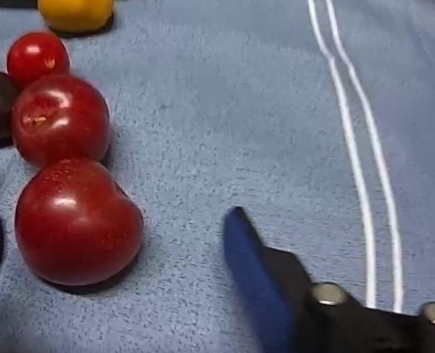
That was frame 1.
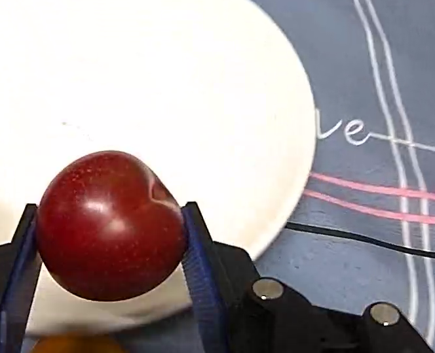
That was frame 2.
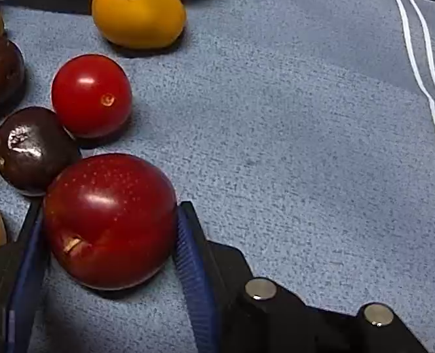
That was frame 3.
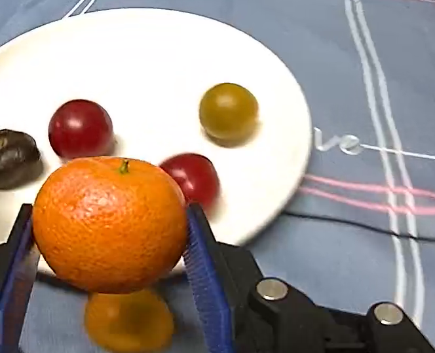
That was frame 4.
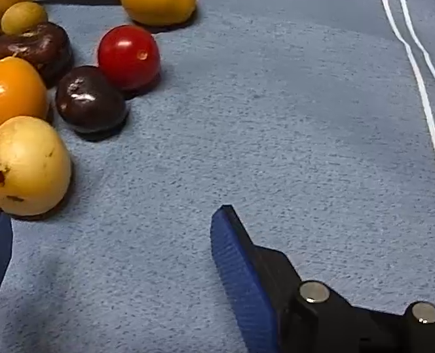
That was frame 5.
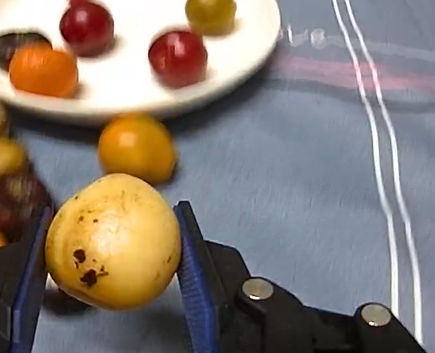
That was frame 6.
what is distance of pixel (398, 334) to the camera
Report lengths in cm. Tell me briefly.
The depth is 7.1 cm.

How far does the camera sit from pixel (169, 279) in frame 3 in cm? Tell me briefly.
About 12.5 cm.

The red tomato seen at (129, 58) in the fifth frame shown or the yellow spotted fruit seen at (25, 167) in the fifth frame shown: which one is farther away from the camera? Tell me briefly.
My answer is the red tomato.

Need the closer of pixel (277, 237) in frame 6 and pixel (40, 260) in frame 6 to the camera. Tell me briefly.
Pixel (40, 260) in frame 6.

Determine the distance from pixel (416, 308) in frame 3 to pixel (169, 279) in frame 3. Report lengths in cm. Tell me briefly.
It's about 8.8 cm.

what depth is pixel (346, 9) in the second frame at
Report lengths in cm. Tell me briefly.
Roughly 30.2 cm from the viewpoint.

